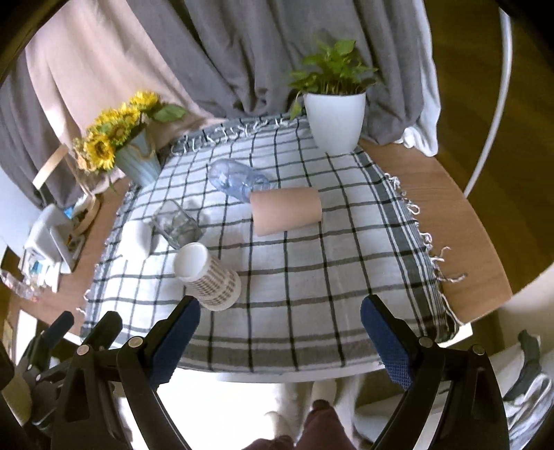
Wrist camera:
1. Of the two, point (401, 288) and point (348, 213), which is closest to the camera?
point (401, 288)
2. What distance separates point (424, 154) from the camera? In metres, please. Digits only.
0.438
3. What depth would a depth sensor at the camera report for point (201, 374)? In metres, please. Digits only.
0.271
4. I'd like the distance from the camera to point (337, 100). In metres, please. Digits only.
0.340
5. In three-dimensional space, how far apart are point (424, 154) and point (224, 332)? In metres, please. Digits only.
0.605
6. Checking: how far is point (434, 118) from my camera right now? In metres, please. Digits only.
0.356
7. In three-dimensional space, how far apart are point (348, 213) and point (434, 118)? In metres, please. Digits only.
0.359
